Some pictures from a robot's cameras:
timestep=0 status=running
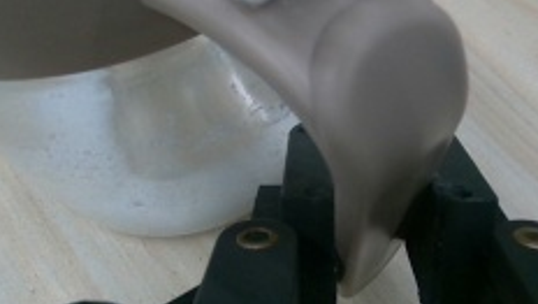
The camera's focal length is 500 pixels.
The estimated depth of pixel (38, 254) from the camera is 132 mm.
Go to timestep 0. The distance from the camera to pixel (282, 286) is 63 mm.
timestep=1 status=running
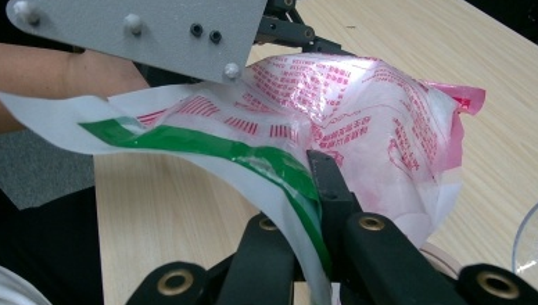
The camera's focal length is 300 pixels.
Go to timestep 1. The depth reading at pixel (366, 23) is 461 mm.
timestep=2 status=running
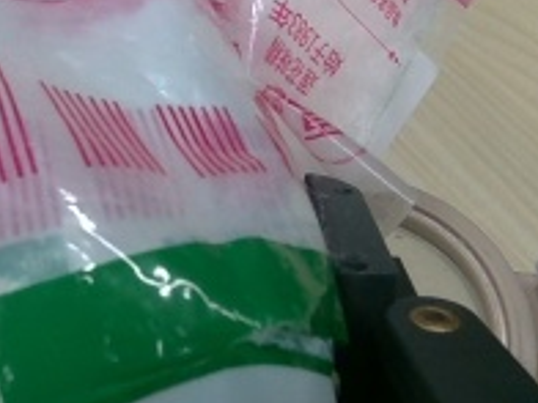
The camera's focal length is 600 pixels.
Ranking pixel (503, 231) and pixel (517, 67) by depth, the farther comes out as pixel (517, 67).
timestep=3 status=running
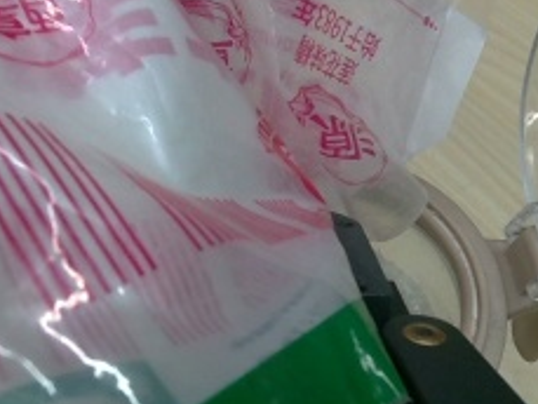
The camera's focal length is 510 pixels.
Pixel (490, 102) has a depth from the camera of 272 mm.
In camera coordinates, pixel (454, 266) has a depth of 115 mm.
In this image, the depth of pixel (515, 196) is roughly 240 mm.
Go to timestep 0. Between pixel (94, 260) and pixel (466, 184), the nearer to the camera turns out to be pixel (466, 184).
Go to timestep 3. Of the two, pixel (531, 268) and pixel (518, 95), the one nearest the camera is pixel (531, 268).
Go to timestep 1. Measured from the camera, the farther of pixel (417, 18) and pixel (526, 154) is pixel (417, 18).
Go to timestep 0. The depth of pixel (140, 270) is 128 mm.
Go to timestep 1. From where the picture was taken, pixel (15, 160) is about 1119 mm away.
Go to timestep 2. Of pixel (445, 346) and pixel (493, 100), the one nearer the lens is pixel (445, 346).
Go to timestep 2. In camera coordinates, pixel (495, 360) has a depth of 66 mm.
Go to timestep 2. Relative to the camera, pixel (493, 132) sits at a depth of 281 mm.
